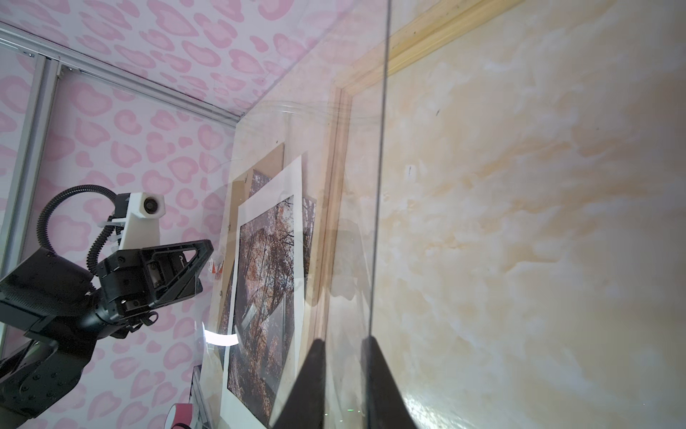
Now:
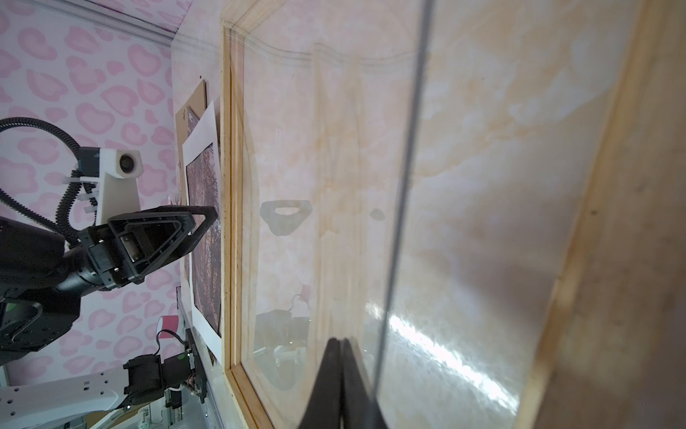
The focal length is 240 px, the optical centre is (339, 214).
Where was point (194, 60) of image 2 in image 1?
[269, 129]
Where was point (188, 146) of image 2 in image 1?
[248, 206]
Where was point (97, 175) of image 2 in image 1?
moved
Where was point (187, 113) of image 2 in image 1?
[252, 176]
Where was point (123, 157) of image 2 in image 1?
moved
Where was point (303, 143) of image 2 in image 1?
[458, 171]
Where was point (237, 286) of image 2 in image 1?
hidden
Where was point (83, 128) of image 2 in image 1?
[144, 191]
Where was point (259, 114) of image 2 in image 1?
[375, 156]
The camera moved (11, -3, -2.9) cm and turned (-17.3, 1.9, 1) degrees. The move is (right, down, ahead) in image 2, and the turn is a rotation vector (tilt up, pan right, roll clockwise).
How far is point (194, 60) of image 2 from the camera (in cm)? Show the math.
Same point in image 1: (269, 129)
Lens distortion: small, but non-square pixels can throw off triangulation
Depth by eye ≈ 44.9 cm
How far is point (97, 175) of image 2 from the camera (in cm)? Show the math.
Same point in image 1: it moved, so can't triangulate
Depth by eye ≈ 26.7 cm
